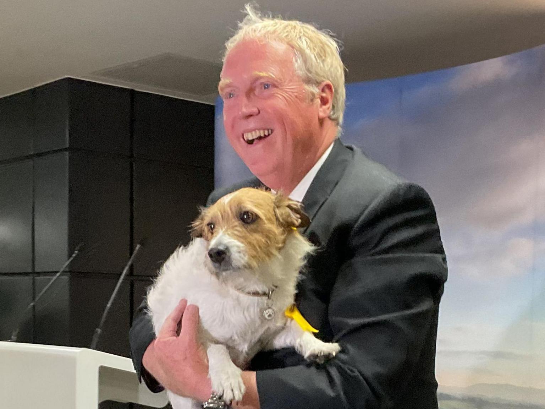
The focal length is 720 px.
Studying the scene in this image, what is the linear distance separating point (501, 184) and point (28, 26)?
93.4 inches

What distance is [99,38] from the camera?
11.7ft

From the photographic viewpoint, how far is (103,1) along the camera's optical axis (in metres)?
3.07

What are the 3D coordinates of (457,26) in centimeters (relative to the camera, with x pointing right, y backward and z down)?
(89, -347, -86)

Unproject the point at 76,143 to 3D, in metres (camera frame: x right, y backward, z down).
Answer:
(-1.18, -4.30, -0.36)

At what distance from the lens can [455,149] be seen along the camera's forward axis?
11.8 ft

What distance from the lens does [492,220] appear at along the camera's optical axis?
3.45 meters

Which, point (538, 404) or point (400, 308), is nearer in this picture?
point (400, 308)

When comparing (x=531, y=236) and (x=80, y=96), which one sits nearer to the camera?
(x=531, y=236)

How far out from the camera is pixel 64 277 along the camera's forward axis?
13.8 feet

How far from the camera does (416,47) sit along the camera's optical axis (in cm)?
382

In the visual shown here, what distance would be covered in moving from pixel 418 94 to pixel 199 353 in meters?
2.82

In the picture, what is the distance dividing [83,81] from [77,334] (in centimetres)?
153

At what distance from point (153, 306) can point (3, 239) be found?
3.68 m

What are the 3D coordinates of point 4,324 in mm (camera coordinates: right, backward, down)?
(-1735, -4624, 776)

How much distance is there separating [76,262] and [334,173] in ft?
10.7

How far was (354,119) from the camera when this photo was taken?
3900 mm

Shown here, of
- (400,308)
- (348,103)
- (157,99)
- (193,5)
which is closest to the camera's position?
(400,308)

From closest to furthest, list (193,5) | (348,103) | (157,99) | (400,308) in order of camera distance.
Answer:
(400,308) → (193,5) → (348,103) → (157,99)

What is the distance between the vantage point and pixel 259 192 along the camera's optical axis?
3.86 feet

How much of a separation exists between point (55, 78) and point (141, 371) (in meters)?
3.31

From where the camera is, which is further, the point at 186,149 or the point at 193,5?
the point at 186,149

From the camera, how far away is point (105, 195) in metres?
4.41
